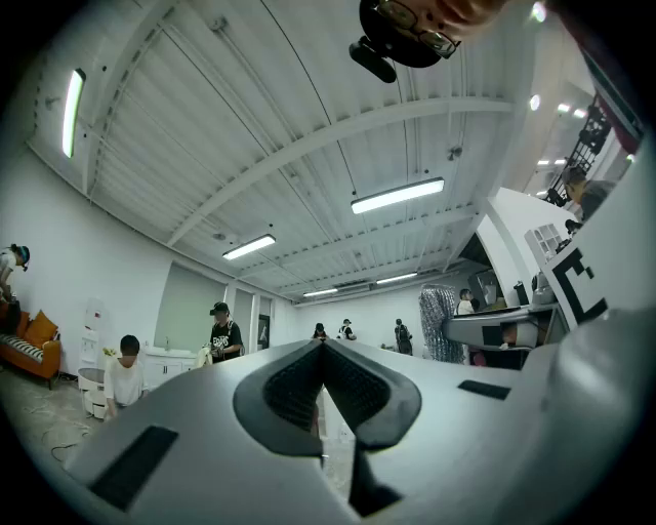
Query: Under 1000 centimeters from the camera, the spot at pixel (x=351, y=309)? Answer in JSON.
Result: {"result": true}
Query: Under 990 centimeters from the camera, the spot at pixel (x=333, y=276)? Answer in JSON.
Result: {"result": true}
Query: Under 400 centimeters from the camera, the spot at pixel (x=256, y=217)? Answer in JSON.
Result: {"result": true}
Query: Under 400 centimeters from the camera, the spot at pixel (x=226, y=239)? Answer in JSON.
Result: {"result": true}
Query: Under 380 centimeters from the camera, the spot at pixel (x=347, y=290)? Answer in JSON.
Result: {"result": false}
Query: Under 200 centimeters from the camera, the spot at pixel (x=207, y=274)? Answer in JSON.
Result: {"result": false}
